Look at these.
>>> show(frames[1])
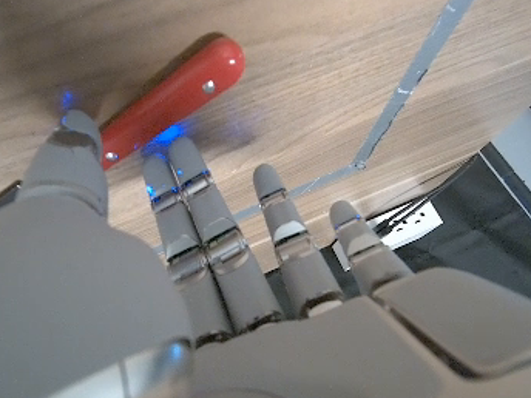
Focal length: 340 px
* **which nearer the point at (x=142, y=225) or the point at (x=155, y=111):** The point at (x=155, y=111).
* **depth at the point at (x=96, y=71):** 119 mm.
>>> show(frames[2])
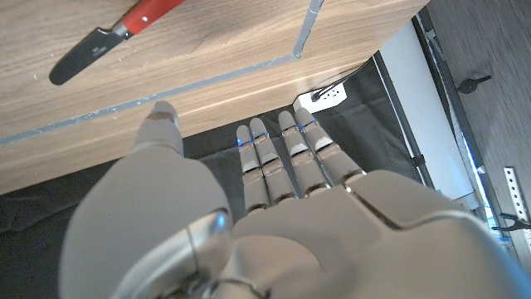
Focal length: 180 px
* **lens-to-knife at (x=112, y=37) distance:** 174 mm.
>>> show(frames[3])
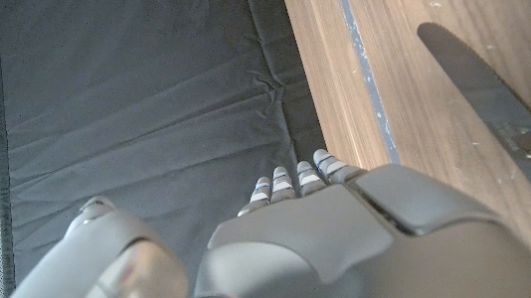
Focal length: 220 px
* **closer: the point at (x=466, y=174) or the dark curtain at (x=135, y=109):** The point at (x=466, y=174).
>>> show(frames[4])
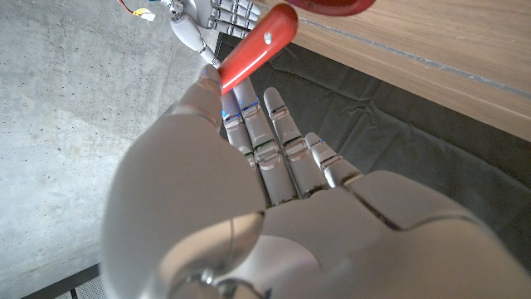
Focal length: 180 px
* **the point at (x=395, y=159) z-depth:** 549 mm.
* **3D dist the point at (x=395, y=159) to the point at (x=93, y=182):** 1311 mm.
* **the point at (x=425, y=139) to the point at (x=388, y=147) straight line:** 85 mm.
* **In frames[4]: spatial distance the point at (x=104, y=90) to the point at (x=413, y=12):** 992 mm.
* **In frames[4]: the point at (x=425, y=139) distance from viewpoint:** 507 mm.
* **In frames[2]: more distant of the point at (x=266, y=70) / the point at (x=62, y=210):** The point at (x=62, y=210).
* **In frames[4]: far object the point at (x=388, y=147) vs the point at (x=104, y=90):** The point at (x=104, y=90).
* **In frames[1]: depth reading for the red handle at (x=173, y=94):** 137 mm.
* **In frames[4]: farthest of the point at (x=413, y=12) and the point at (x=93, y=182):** The point at (x=93, y=182).
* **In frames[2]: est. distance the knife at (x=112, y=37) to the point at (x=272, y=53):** 202 mm.
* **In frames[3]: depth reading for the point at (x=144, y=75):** 550 mm.
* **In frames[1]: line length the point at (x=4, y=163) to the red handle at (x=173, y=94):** 74 mm.
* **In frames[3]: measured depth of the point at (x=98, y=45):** 572 mm.
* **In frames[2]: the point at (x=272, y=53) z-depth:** 292 mm.
